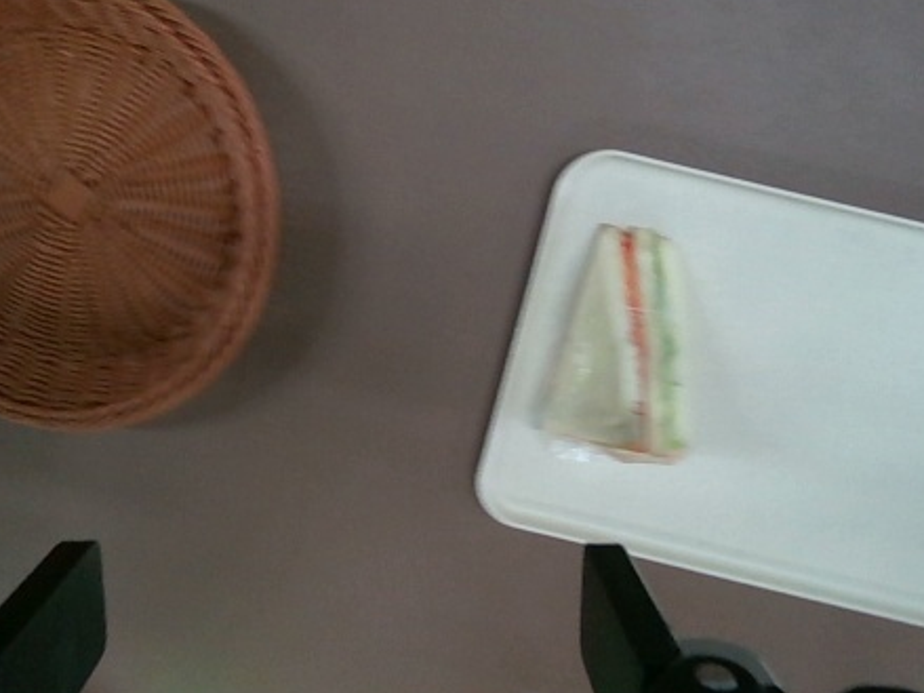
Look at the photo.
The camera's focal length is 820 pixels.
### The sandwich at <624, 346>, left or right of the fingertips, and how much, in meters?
right by 0.154

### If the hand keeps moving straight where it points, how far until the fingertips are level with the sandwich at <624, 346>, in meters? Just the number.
0.366

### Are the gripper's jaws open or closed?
The gripper's jaws are open.

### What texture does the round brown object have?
A woven wicker texture

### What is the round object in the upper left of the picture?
A brown basket

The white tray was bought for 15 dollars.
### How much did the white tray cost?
The white tray cost 15 dollars.

